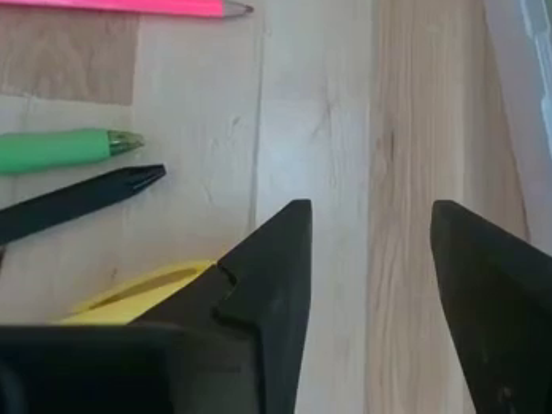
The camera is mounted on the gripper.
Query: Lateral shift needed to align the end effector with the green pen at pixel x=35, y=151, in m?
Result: left 0.096 metres
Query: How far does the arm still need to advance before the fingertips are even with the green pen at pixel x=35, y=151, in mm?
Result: 42 millimetres
